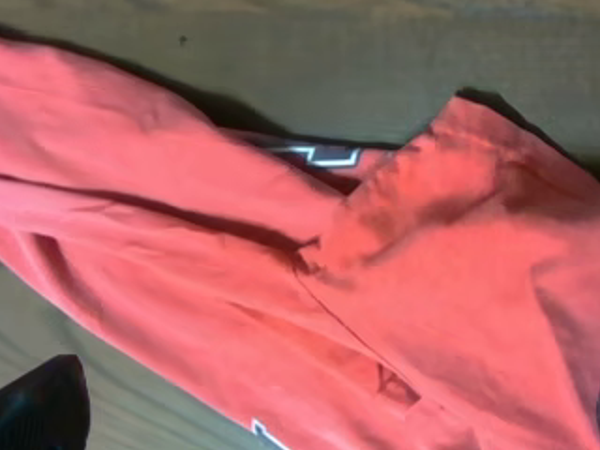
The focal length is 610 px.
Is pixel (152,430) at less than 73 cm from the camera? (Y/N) Y
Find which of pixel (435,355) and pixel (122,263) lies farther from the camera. pixel (122,263)
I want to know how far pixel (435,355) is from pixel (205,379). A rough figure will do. 16 cm
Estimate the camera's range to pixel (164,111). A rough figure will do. 36 cm
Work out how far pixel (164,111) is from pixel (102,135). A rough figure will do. 5 cm
